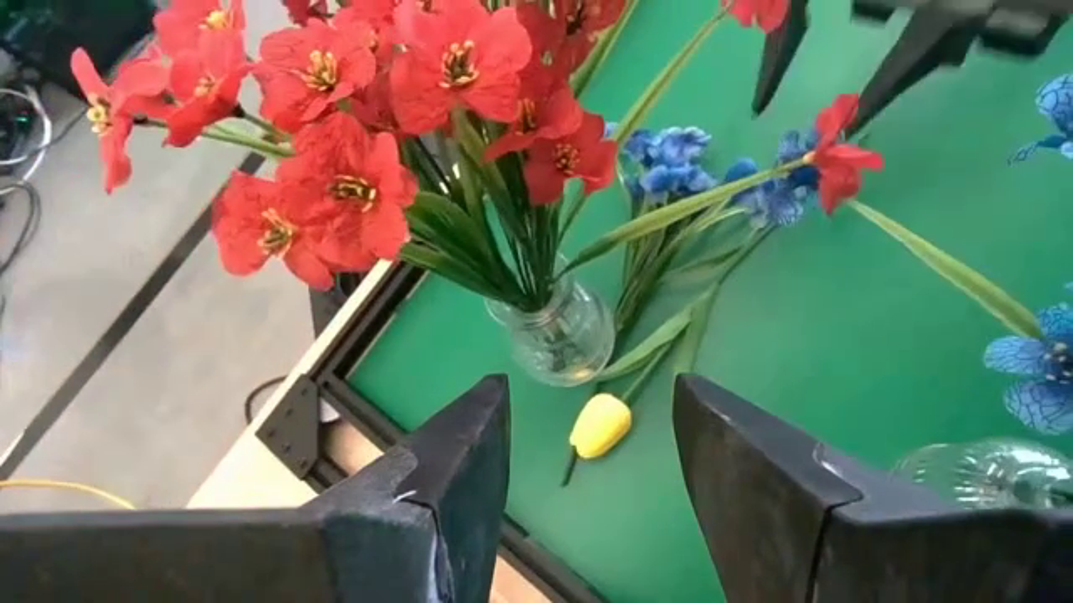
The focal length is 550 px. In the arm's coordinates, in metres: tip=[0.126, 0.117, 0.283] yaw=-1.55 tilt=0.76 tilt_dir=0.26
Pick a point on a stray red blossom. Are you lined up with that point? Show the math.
Stray red blossom: at (837, 149)
Where the gripper would land, going straight down: (650, 489)
Error right in the picture ~ 0.072 m
Error up in the picture ~ 0.082 m
Picture right, in the arm's axes = (cos(yaw), sin(yaw)) = (cos(-1.55), sin(-1.55)) = (0.021, -1.000)
Picture up, in the arm's axes = (-sin(yaw), cos(yaw)) = (1.000, 0.021)
Move = error right * picture right + error up * picture up = 0.072 * (0.021, -1.000) + 0.082 * (1.000, 0.021) = (0.084, -0.070) m
New position = tip + move = (0.126, 0.117) + (0.084, -0.070) = (0.210, 0.047) m
Length of the move = sqrt(0.084**2 + (-0.070)**2) = 0.109 m
Lined up (within 0.02 m)? 0.109 >= 0.02, so no
